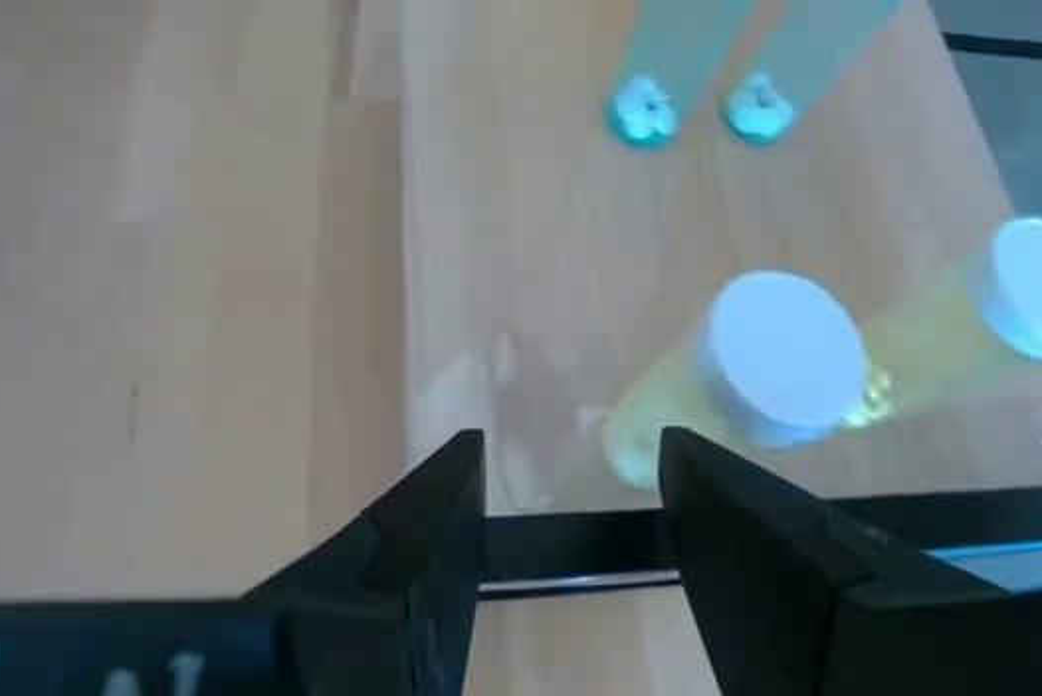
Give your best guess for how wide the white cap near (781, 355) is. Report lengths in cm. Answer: 2.7 cm
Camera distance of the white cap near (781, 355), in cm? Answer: 10.0 cm
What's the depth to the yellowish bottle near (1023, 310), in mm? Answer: 114 mm
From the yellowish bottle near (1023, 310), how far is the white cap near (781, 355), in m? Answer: 0.052 m
